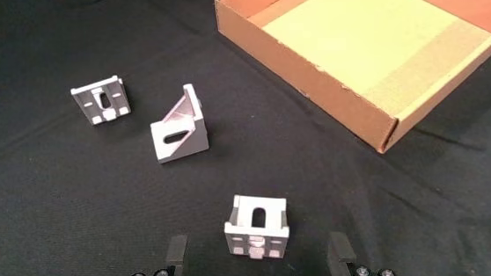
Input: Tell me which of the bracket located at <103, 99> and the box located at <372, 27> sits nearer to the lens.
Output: the bracket
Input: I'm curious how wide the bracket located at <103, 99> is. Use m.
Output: 0.035 m
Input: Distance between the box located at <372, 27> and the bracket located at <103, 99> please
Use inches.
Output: 10.5 in
